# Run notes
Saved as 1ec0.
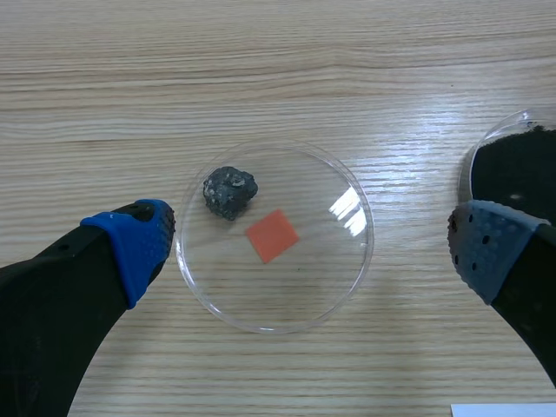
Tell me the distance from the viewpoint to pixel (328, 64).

19.4 cm

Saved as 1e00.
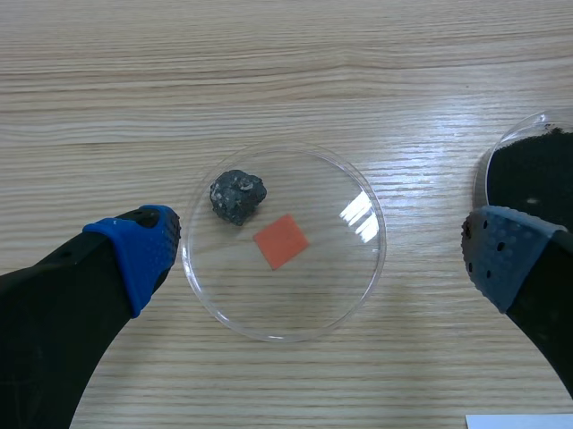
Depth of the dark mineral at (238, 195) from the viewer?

15.3 cm

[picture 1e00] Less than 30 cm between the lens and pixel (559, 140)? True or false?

true

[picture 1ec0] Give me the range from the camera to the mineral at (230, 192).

15.4 cm

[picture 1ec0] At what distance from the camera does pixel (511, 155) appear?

17.2 cm

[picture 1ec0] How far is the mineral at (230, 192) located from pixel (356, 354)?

9.2 cm

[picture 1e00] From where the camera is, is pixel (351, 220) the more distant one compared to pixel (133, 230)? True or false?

true

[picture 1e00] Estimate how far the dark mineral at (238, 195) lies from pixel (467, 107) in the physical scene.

13.0 cm

